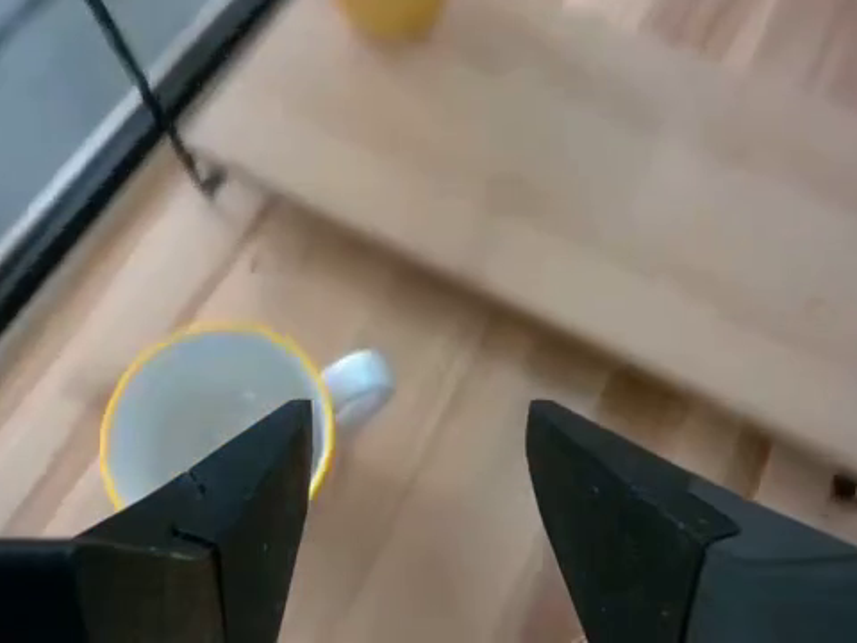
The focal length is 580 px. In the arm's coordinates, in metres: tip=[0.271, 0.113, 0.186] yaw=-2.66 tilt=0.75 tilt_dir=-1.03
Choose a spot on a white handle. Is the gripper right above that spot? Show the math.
White handle: at (357, 377)
Spot straight below the gripper: (421, 515)
Offset right in the picture ≈ -0.023 m
Offset up in the picture ≈ 0.045 m
Picture right, in the arm's axes = (cos(yaw), sin(yaw)) = (cos(-2.66), sin(-2.66)) = (-0.886, -0.463)
Picture up, in the arm's axes = (-sin(yaw), cos(yaw)) = (0.463, -0.886)
Move = offset right × picture right + offset up × picture up = -0.023 × (-0.886, -0.463) + 0.045 × (0.463, -0.886) = (0.041, -0.029) m
New position = tip + move = (0.271, 0.113) + (0.041, -0.029) = (0.312, 0.084) m
Distance to move = √(0.041² + (-0.029)²) = 0.050 m
Lined up (within 0.02 m)? 0.050 ≥ 0.02, so no
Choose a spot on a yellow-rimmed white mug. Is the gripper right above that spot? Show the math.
Yellow-rimmed white mug: at (218, 375)
Spot straight below the gripper: (421, 515)
Offset right in the picture ≈ -0.075 m
Offset up in the picture ≈ 0.042 m
Picture right, in the arm's axes = (cos(yaw), sin(yaw)) = (cos(-2.66), sin(-2.66)) = (-0.886, -0.463)
Picture up, in the arm's axes = (-sin(yaw), cos(yaw)) = (0.463, -0.886)
Move = offset right × picture right + offset up × picture up = -0.075 × (-0.886, -0.463) + 0.042 × (0.463, -0.886) = (0.086, -0.002) m
New position = tip + move = (0.271, 0.113) + (0.086, -0.002) = (0.357, 0.111) m
Distance to move = √(0.086² + (-0.002)²) = 0.086 m
Lined up (within 0.02 m)? 0.086 ≥ 0.02, so no
